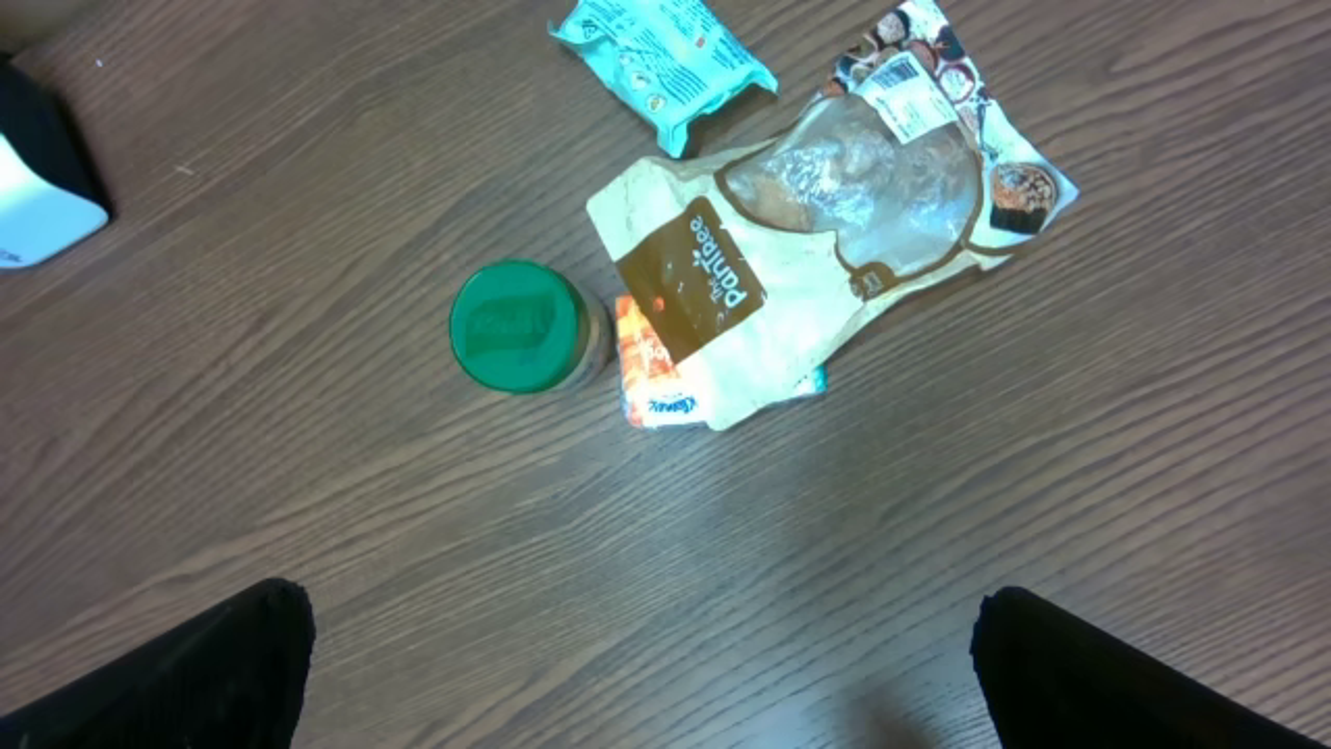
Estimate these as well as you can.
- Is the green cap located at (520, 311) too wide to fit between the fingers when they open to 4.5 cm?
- Yes
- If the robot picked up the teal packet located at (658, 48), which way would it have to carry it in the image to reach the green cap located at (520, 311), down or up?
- Down
